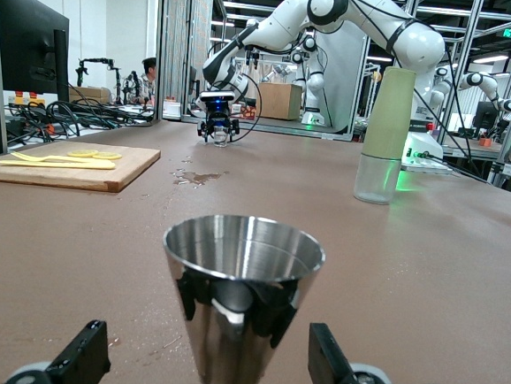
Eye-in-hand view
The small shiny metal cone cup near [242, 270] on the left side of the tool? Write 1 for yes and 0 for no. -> 0
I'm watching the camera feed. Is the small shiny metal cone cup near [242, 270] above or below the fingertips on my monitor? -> above
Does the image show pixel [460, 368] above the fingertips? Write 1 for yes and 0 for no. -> 0
